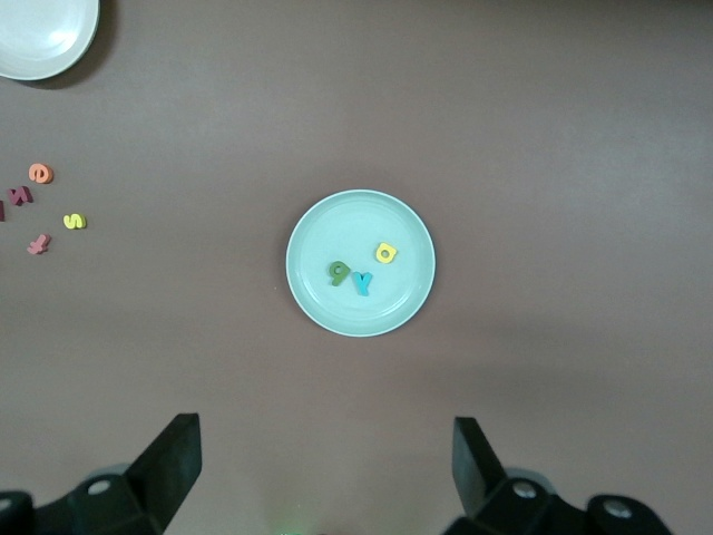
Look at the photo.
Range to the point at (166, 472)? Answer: I'd say 12.3 cm.
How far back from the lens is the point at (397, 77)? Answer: It's roughly 55.5 cm from the lens.
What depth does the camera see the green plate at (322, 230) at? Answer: Depth: 58.3 cm.
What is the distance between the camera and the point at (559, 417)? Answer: It's roughly 63.1 cm from the lens.
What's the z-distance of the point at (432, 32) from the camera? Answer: It's roughly 54.6 cm from the lens.
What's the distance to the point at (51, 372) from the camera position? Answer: Roughly 62.8 cm from the viewpoint.
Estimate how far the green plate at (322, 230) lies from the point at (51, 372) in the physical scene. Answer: They're about 45.4 cm apart.
